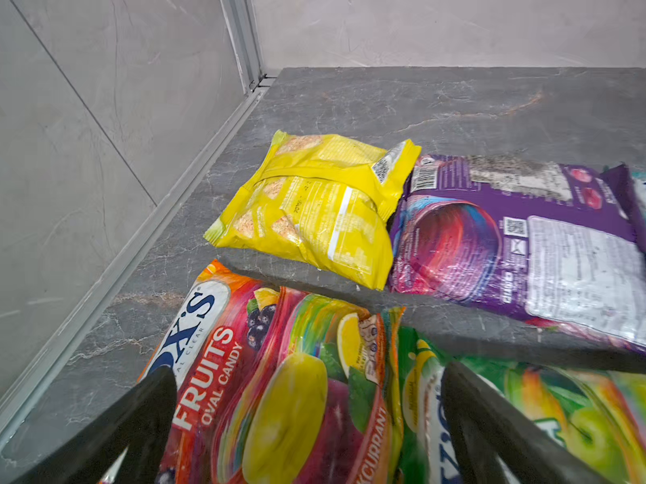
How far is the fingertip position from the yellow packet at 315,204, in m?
roughly 0.106 m
